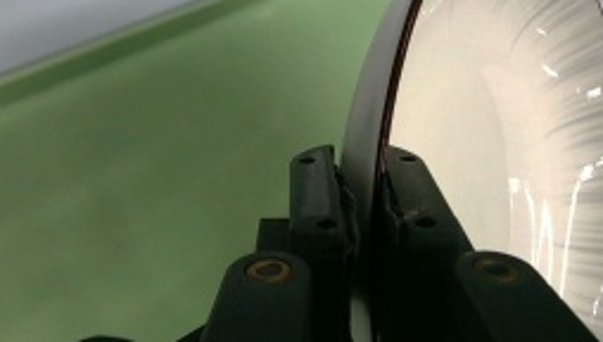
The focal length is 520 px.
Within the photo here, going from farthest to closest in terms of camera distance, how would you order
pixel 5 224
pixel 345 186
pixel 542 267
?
1. pixel 542 267
2. pixel 5 224
3. pixel 345 186

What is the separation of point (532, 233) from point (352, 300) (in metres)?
0.145

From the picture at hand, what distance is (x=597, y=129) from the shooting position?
0.206 meters

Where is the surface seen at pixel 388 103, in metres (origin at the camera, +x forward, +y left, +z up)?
(0.092, -0.015, 0.012)

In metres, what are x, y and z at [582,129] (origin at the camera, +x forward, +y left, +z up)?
(0.205, -0.113, 0.017)

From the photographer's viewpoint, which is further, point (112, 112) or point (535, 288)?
point (112, 112)

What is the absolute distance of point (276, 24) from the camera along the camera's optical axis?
0.262 meters

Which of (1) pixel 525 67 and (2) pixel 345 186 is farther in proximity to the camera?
(1) pixel 525 67

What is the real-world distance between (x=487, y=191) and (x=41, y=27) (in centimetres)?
18.4

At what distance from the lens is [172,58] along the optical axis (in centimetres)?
22.8

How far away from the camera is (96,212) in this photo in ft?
0.655

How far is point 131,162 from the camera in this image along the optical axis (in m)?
0.211

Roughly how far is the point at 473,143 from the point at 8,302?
17.3 cm

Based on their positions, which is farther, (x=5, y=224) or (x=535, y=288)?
(x=5, y=224)

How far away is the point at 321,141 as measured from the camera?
26.5 centimetres

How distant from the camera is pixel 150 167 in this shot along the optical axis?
0.215 m

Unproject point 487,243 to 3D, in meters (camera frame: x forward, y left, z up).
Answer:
(0.192, -0.070, -0.027)

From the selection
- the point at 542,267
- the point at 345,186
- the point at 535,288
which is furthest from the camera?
the point at 542,267

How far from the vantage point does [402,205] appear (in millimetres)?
87

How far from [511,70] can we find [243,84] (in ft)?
0.391

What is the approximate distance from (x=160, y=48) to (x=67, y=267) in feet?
0.324

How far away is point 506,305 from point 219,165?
0.589 feet

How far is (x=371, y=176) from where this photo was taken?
0.092m
